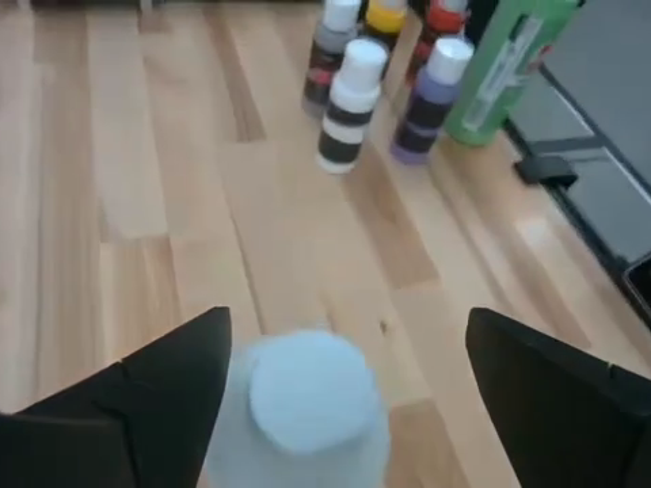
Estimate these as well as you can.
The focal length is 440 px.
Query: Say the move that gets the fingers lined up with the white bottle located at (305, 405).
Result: Left by 0.5 inches / down by 0.3 inches.
